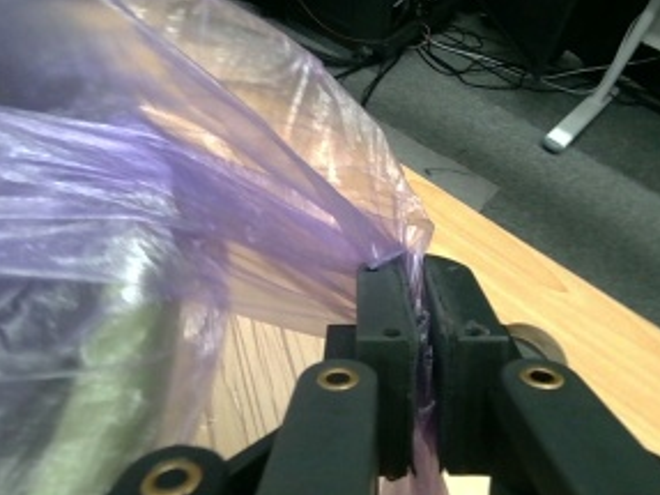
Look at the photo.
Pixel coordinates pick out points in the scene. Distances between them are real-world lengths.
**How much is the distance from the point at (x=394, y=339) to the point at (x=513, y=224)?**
~51.0 in

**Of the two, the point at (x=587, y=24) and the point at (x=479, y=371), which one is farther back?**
The point at (x=587, y=24) is further away.

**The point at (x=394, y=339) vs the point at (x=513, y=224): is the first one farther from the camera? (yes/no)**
no

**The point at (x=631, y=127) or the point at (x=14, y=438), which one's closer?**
The point at (x=14, y=438) is closer.

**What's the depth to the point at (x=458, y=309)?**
3.3 in.

